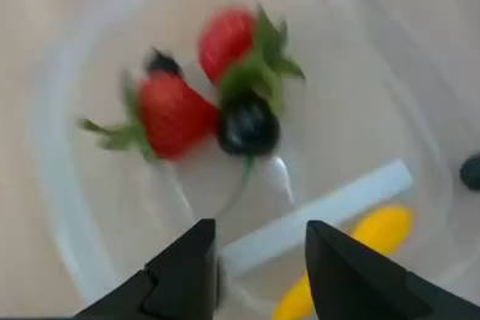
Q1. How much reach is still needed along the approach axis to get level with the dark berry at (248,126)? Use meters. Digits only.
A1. 0.048

